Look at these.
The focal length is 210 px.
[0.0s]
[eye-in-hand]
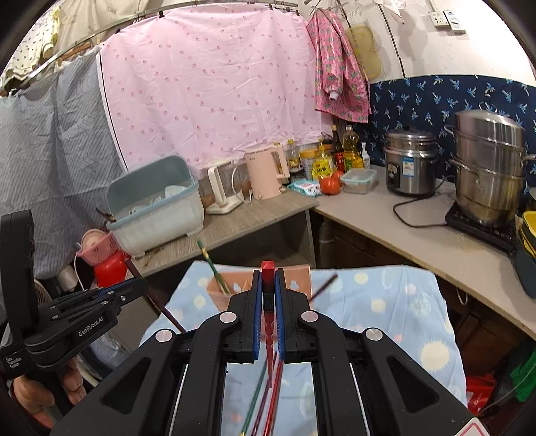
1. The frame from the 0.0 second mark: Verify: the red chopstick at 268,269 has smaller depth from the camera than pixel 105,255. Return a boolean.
True
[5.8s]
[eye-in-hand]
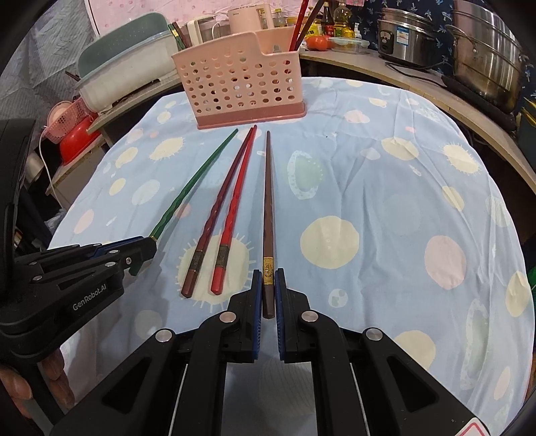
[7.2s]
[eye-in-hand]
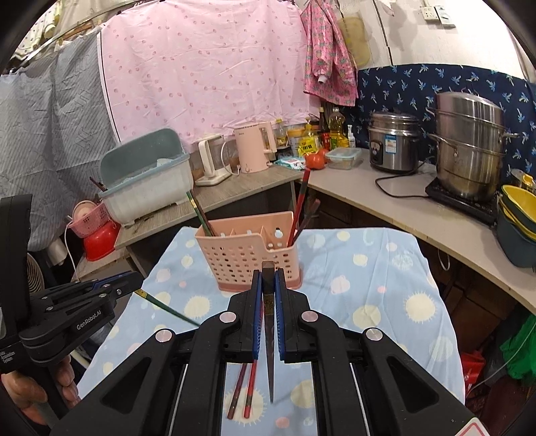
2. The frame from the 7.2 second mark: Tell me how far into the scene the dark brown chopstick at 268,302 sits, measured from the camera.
It's 11.5 centimetres away.
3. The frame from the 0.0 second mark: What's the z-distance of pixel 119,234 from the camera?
It's roughly 63.1 centimetres from the lens.
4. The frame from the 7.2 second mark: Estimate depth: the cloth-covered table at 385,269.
It's 38.1 centimetres away.
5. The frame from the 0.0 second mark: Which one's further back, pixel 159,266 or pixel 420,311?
The more distant is pixel 159,266.
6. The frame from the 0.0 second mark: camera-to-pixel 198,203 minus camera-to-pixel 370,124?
My estimate is -26.8 centimetres.
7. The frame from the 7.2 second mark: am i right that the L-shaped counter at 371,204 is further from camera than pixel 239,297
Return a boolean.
True
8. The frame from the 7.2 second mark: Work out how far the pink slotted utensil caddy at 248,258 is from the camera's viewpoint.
Somewhere near 37.4 centimetres.
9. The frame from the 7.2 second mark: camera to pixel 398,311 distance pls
29.5 centimetres, roughly.
